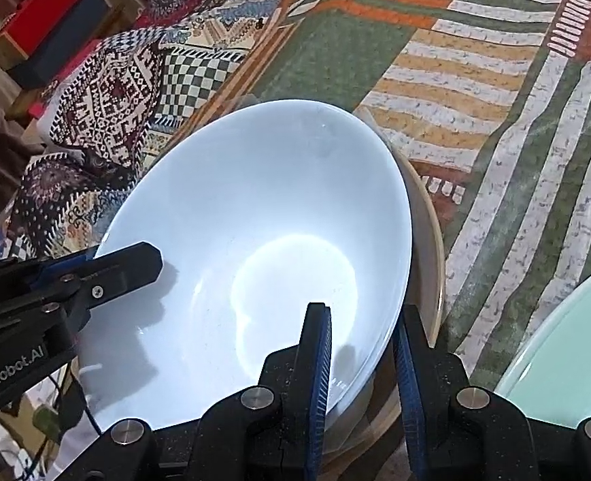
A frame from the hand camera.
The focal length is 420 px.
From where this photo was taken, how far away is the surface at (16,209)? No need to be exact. 22 in
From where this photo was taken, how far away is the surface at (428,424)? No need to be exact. 3 in
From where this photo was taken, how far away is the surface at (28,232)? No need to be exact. 21 in
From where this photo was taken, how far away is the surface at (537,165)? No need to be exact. 6 in
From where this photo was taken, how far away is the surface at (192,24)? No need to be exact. 23 in
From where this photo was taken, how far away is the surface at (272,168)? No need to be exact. 7 in
